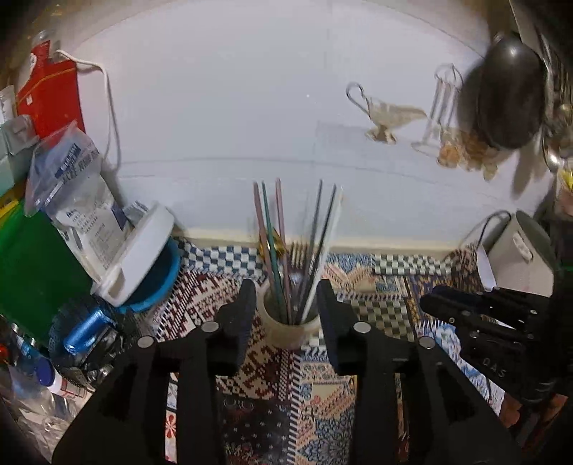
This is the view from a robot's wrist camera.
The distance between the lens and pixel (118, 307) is 10 in.
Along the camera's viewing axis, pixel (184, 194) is 14 in out.
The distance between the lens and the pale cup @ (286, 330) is 9 in.
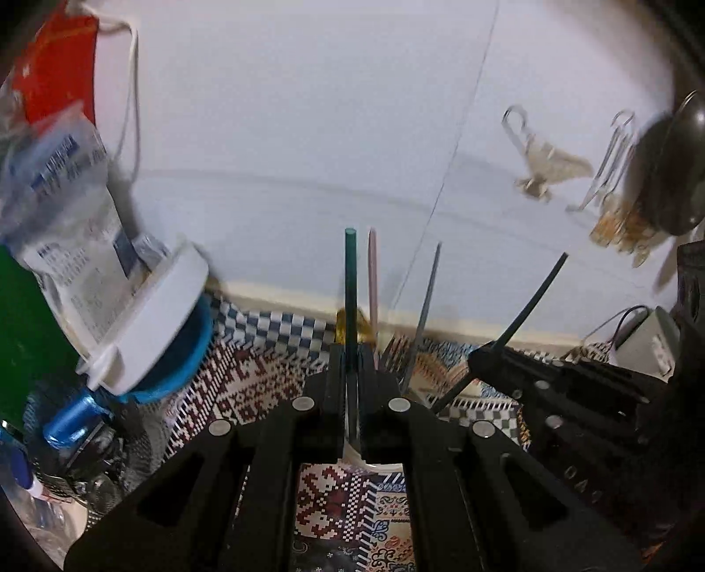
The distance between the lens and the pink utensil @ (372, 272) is 12 in.
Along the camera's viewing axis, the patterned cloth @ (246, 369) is 12 in out.
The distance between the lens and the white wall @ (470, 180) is 9 in.
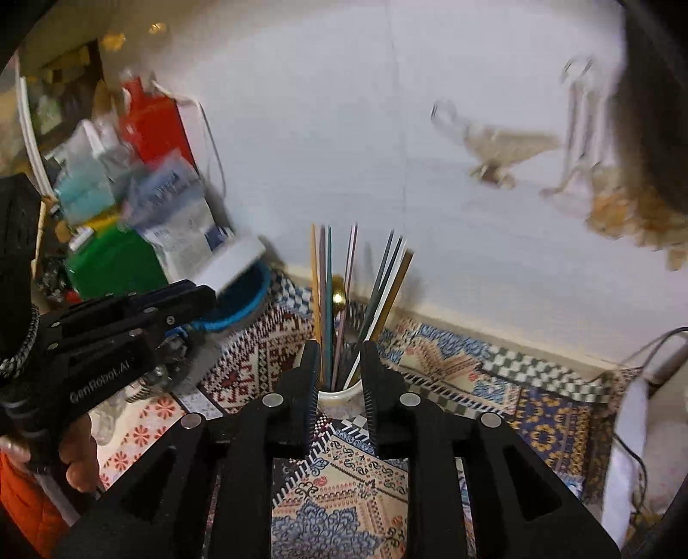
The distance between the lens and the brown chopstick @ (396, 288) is 10 in.
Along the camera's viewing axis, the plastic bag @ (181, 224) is 14 in out.
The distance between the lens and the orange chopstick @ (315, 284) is 12 in.
